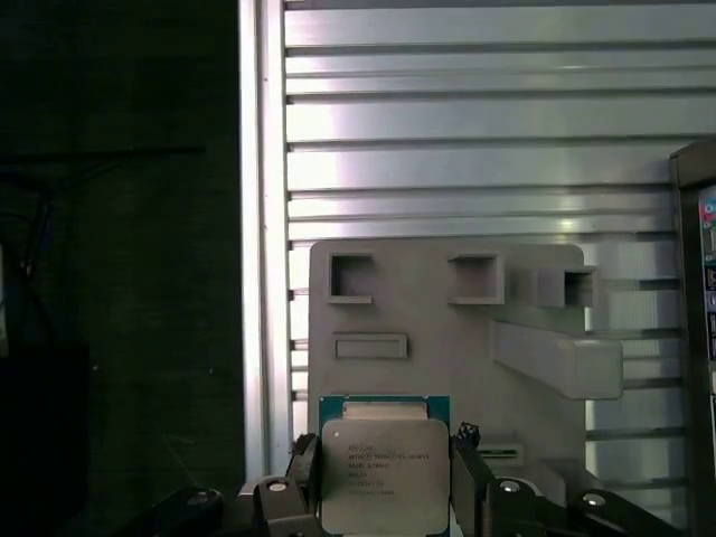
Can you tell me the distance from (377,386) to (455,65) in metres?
0.267

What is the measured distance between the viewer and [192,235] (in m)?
1.176

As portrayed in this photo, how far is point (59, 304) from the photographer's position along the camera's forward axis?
117.3 cm

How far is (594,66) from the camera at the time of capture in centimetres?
36.2

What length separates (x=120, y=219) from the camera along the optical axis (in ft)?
3.868

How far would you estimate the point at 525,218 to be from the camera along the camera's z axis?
35.9 centimetres

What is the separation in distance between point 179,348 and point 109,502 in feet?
1.469

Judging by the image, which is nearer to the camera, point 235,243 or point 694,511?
point 694,511

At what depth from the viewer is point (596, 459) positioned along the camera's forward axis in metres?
0.352

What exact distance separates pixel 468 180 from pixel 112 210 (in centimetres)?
111.3

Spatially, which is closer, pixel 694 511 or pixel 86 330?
pixel 694 511

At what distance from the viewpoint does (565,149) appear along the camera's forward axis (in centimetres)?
36.0

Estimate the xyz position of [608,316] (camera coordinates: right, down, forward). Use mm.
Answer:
(204, 34, 356)

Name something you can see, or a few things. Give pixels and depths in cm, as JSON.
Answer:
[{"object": "slatted table", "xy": [448, 112], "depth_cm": 36.1}, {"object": "cpu", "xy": [383, 473], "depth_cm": 14.8}, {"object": "grey parts fixture", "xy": [425, 324], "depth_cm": 34.8}]

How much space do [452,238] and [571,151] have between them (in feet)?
0.399

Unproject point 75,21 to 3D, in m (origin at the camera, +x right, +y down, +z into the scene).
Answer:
(-0.776, -0.698, 1.210)

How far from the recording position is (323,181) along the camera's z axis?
1.179 feet
